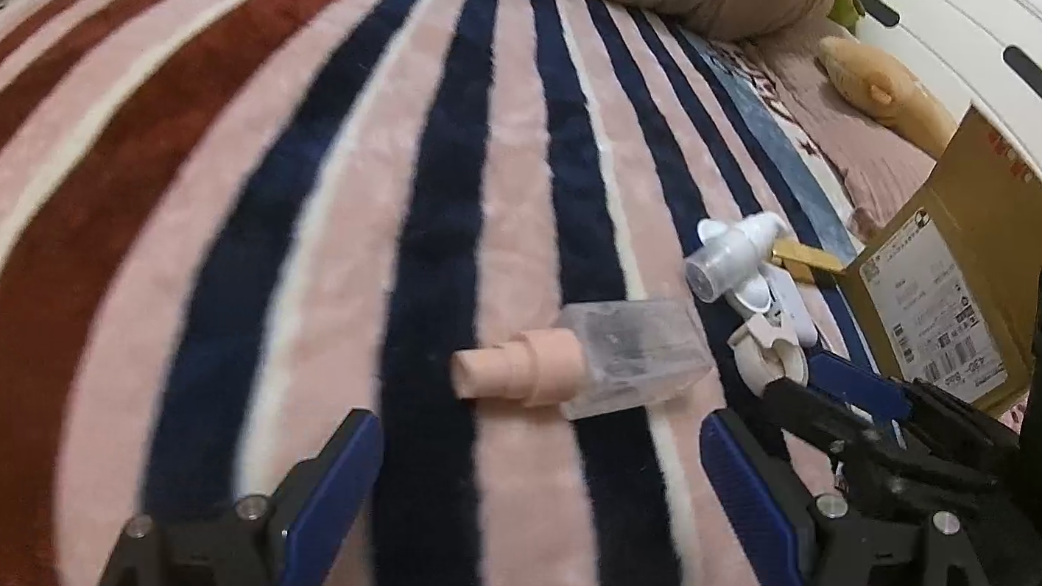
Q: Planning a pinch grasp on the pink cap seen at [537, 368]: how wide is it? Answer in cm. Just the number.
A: 2.0
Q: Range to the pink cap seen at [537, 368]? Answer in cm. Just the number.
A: 13.2
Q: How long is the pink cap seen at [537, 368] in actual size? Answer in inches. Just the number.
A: 1.6
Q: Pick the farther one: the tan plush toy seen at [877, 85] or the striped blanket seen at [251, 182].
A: tan plush toy
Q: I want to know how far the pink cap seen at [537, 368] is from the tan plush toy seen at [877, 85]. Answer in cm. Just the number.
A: 56.0
